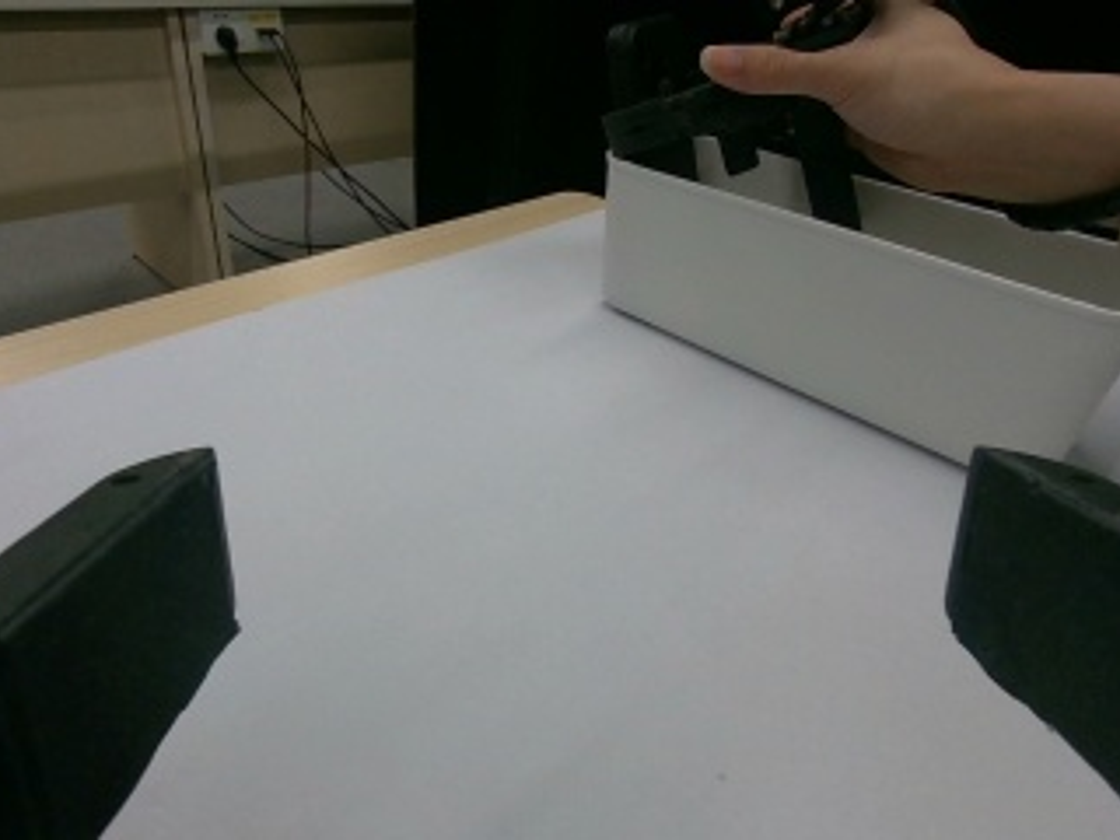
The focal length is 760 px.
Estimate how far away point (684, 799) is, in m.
0.22
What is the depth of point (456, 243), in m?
0.59
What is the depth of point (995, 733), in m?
0.25
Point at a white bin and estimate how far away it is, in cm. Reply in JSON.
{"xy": [953, 323], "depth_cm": 33.7}
